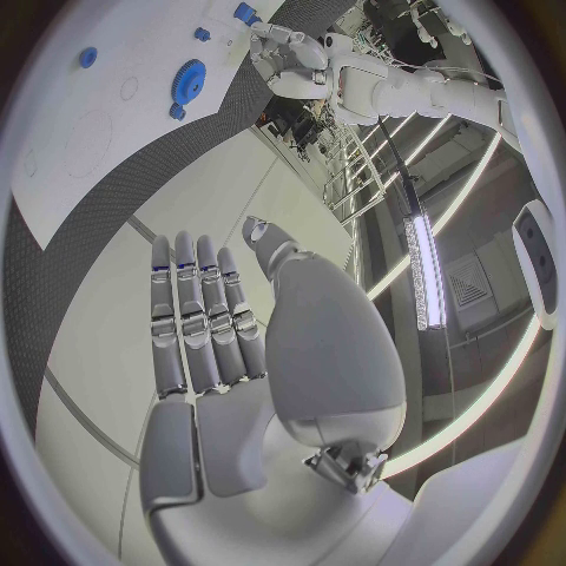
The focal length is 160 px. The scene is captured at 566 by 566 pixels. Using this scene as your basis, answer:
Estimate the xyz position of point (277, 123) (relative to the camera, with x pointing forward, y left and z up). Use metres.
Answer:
(1.572, 0.004, 1.562)

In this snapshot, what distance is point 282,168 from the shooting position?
1324 millimetres

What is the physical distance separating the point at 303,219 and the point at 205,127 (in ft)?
3.830

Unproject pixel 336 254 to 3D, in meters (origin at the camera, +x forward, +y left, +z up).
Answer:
(1.526, -0.588, 0.234)

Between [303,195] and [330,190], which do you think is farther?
[330,190]

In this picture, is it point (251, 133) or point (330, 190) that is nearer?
point (251, 133)

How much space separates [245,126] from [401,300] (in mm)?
2466

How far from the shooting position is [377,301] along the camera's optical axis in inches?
85.02

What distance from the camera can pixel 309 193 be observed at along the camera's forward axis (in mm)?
1410

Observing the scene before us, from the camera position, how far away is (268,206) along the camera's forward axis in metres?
1.278

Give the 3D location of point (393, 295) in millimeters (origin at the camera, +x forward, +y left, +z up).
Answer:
(2028, -1729, -146)

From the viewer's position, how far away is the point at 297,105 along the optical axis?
4.520 ft

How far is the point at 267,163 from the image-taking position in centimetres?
128.2

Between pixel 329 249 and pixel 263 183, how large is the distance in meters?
0.789

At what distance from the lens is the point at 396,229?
2.079 meters

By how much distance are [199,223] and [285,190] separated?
76.7 cm

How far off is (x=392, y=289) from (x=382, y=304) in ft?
0.783

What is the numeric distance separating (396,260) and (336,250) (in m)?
1.246

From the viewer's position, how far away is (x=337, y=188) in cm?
286.5

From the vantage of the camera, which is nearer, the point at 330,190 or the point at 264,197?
the point at 264,197

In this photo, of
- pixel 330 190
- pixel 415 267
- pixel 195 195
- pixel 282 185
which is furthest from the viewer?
pixel 330 190

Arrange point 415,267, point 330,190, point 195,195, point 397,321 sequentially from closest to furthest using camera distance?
point 415,267
point 195,195
point 397,321
point 330,190

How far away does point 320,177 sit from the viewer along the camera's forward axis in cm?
272.0
